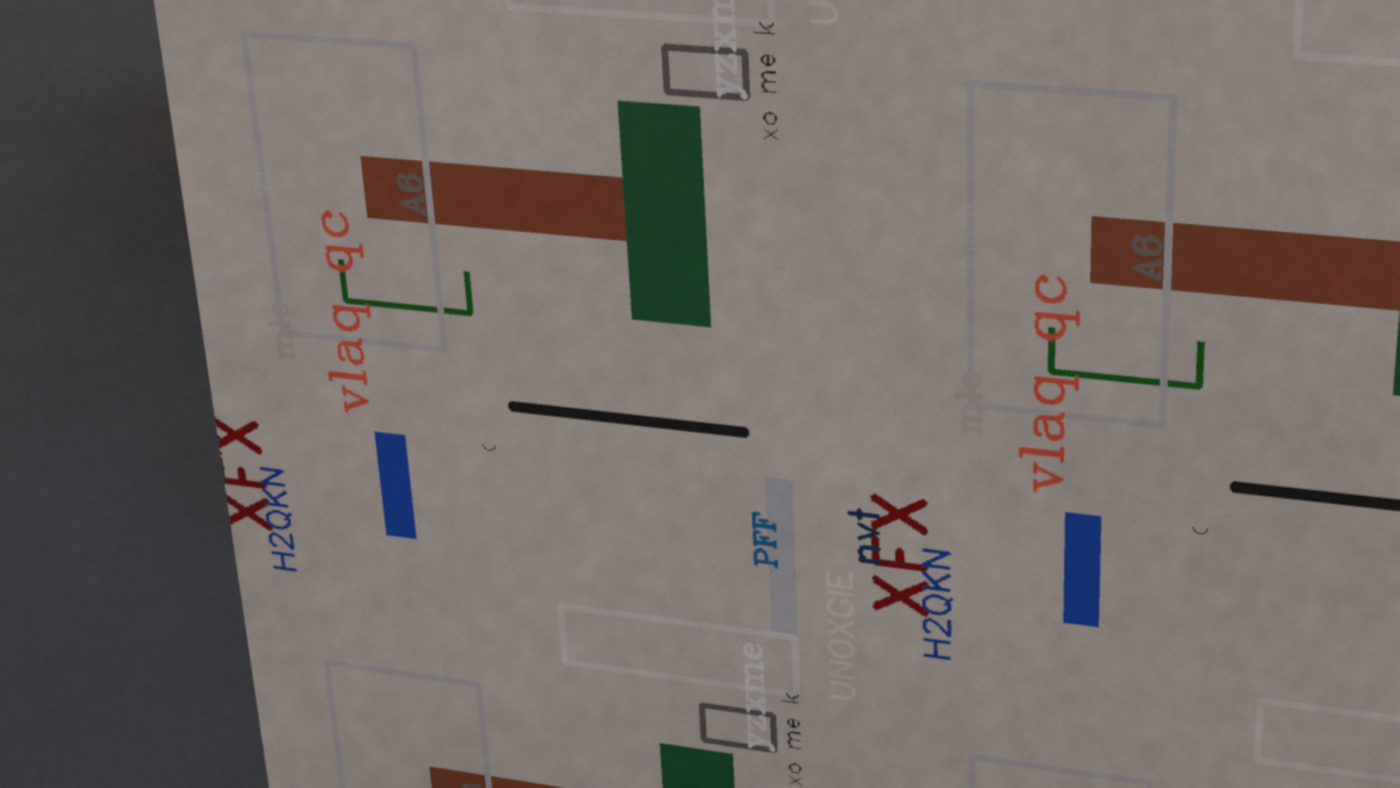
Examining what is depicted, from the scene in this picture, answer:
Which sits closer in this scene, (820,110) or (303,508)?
(820,110)

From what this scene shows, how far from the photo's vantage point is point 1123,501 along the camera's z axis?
369mm

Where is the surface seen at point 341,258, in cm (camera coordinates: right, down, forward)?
(-5.3, -2.0, 39.2)

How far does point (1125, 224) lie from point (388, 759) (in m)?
0.16

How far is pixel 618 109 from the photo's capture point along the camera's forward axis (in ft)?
1.20

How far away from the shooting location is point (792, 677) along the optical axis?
400mm

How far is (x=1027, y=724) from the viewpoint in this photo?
0.39 metres

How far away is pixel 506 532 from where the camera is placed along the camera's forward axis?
40.5 centimetres

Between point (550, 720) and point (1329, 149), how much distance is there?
0.15 meters

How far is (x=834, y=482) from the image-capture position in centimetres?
38.2

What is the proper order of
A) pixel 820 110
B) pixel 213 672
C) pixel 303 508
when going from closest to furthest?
1. pixel 820 110
2. pixel 303 508
3. pixel 213 672

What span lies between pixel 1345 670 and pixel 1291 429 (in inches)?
1.49

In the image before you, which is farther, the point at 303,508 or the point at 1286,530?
the point at 303,508

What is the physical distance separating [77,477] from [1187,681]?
391 mm

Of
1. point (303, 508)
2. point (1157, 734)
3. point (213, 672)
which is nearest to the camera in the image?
point (1157, 734)

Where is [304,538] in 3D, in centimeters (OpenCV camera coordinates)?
(-6.2, 2.3, 41.8)

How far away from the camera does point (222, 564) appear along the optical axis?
64.9 centimetres

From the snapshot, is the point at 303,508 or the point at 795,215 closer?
the point at 795,215

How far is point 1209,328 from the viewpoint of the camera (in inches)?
13.90

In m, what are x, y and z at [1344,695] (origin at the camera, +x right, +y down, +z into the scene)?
(0.090, 0.042, 0.371)

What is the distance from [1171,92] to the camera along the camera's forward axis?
13.39 inches

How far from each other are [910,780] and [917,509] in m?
0.05

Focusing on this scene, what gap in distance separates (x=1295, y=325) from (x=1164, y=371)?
1.9cm
